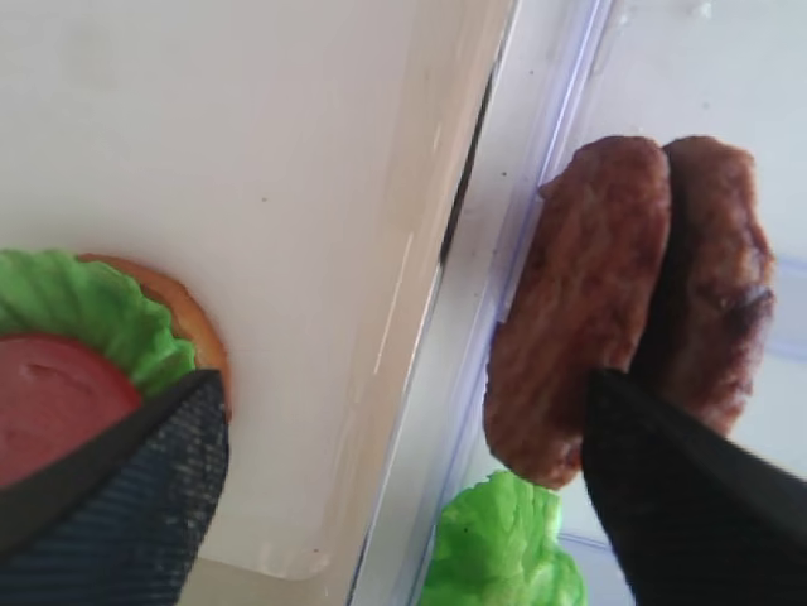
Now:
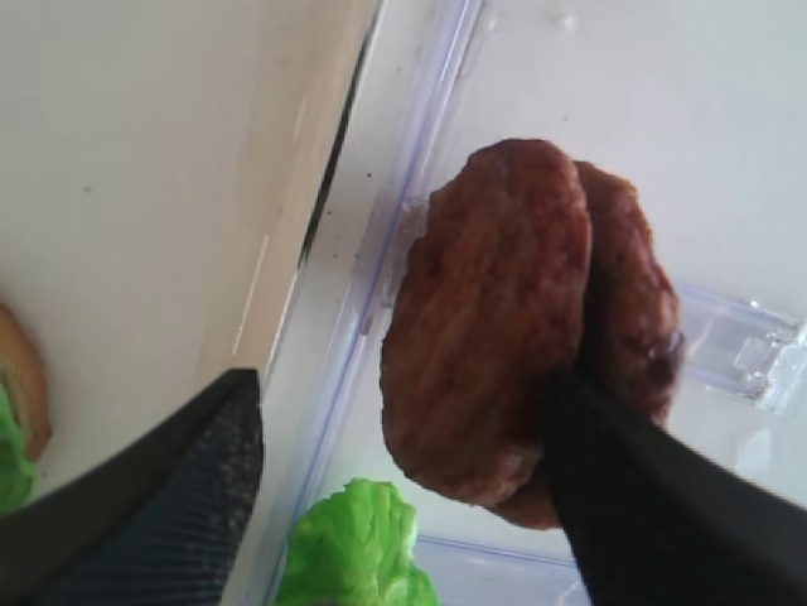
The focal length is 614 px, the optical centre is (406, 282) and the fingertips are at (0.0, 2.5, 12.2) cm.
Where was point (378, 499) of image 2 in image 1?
[521, 490]
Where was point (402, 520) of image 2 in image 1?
[546, 508]
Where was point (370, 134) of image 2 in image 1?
[504, 135]
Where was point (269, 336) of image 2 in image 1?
[409, 341]
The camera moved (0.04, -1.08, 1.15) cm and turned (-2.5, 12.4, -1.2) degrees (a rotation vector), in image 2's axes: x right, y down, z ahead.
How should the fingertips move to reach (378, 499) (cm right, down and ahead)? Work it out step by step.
Same point in image 1: (521, 490)
Lens distortion: small
Without the rotation = (521, 490) rotated by (2.5, -12.4, 1.2) degrees = (382, 458)
Shift in y = 458 - 499 = -41 px
Pixels from centre = 458 - 282 = 176 px
Depth = (focal length * move down - pixels from centre * move ahead) / shift = (614 * (-1.08) - 176 * 1.15) / (-41) = (-663.12 - 202.4) / (-41) = -865.52 / (-41) = 21.1 cm
Right of the camera = (x - centre x) * depth / focal length = (378 - 406) * 21.1 / 614 = -1.0 cm
Down from the camera = (y - centre y) * depth / focal length = (499 - 282) * 21.1 / 614 = 7.5 cm
From the fingertips = (right, down, depth) - fingertips = (-1.0, 7.5, 21.1) - (0.0, 2.5, 12.2) = (-1.0, 5.0, 8.9) cm
Between the fingers? no
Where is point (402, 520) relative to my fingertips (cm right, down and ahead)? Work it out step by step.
Same point in image 1: (546, 508)
Lens distortion: small
Without the rotation = (546, 508) rotated by (2.5, -12.4, 1.2) degrees = (405, 474)
Shift in y = 474 - 520 = -46 px
Pixels from centre = 474 - 282 = 192 px
Depth = (focal length * move down - pixels from centre * move ahead) / shift = (614 * (-1.08) - 192 * 1.15) / (-46) = (-663.12 - 220.8) / (-46) = -883.92 / (-46) = 19.2 cm
Right of the camera = (x - centre x) * depth / focal length = (402 - 406) * 19.2 / 614 = -0.1 cm
Down from the camera = (y - centre y) * depth / focal length = (520 - 282) * 19.2 / 614 = 7.4 cm
From the fingertips = (right, down, depth) - fingertips = (-0.1, 7.4, 19.2) - (0.0, 2.5, 12.2) = (-0.1, 4.9, 7.0) cm
Between the fingers? no
